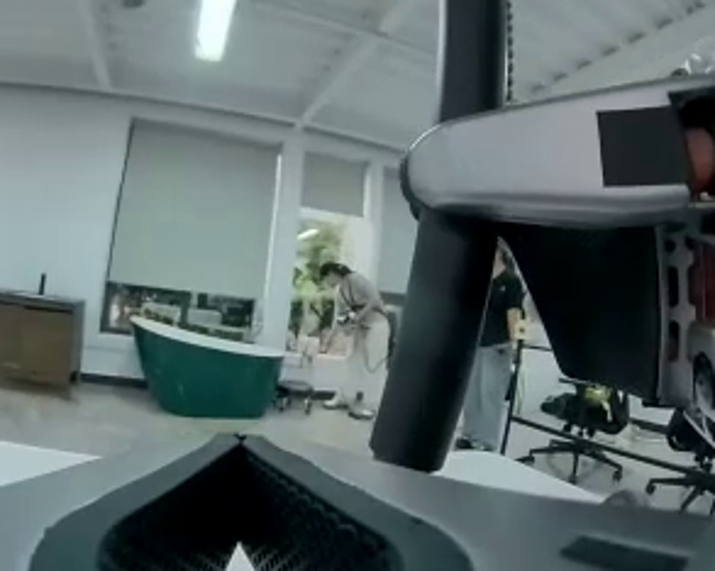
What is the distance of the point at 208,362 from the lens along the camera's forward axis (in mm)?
2412

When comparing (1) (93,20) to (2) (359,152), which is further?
(2) (359,152)

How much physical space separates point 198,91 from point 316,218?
1.680 metres

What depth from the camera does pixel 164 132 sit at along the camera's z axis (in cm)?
291.4

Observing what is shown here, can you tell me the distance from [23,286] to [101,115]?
1728mm

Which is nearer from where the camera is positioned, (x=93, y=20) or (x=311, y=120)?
(x=93, y=20)

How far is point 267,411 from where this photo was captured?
2890mm

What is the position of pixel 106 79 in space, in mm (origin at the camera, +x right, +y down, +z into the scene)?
(-1968, -1740, 2266)

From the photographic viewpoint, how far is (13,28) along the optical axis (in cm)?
156.5

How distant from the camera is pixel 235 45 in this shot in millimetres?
2361

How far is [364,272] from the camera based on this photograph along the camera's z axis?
3.978 m

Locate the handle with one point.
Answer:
(440, 223)

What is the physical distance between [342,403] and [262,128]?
2.757m

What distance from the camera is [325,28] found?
2.266m

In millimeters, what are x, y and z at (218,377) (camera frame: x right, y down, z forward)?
(-960, 674, 2466)

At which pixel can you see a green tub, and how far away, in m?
(211, 362), 2.421 m

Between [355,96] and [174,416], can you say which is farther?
[355,96]

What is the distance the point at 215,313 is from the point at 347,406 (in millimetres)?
1491

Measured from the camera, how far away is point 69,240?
2.458 metres
